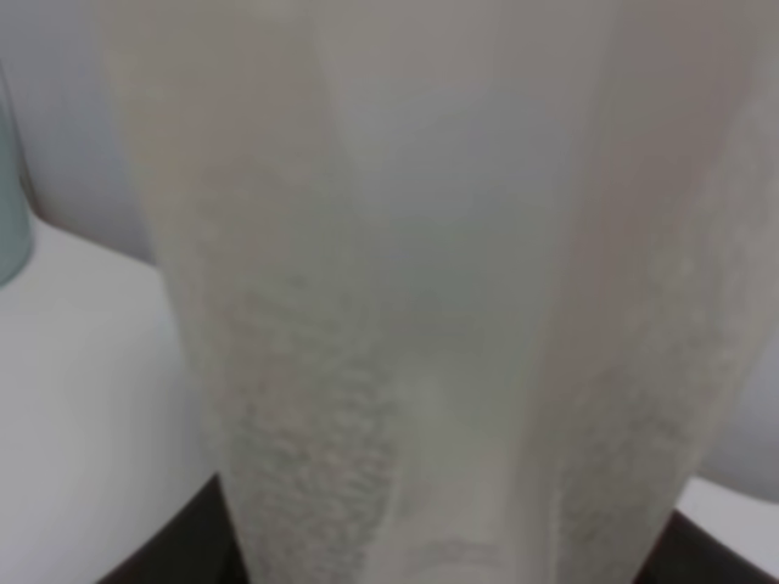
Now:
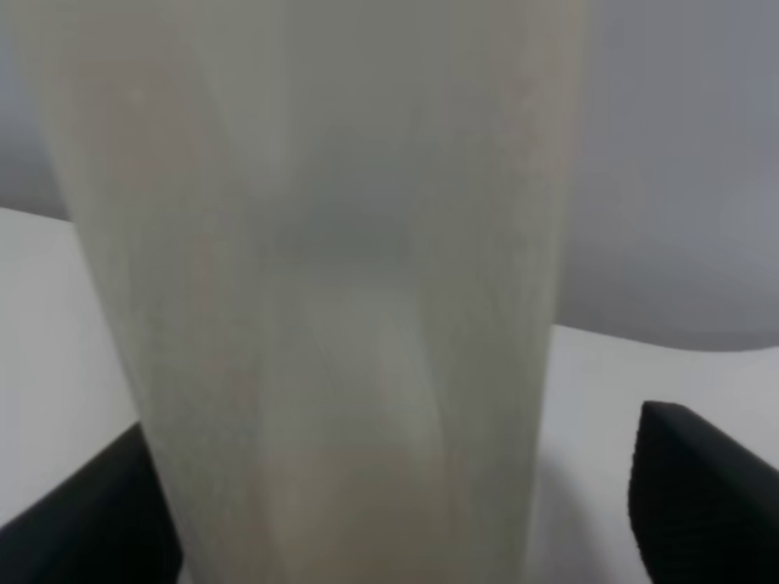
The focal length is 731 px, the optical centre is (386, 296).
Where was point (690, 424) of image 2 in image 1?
on the gripper
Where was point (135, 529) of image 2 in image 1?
on the gripper
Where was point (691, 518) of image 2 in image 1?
on the gripper
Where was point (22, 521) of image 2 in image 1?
on the gripper
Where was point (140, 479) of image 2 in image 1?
on the gripper
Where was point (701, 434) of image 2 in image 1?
on the gripper
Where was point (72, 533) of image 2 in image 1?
on the gripper
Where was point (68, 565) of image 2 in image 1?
on the gripper
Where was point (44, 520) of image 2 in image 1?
on the gripper
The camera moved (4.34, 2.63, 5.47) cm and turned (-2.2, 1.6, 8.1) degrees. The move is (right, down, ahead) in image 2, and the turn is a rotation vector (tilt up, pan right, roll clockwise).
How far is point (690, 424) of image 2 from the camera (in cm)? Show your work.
Same point in image 1: it moves with the camera, so can't triangulate
Depth ≈ 11.3 cm
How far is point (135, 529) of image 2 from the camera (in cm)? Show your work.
Same point in image 1: it moves with the camera, so can't triangulate
Depth ≈ 11.3 cm
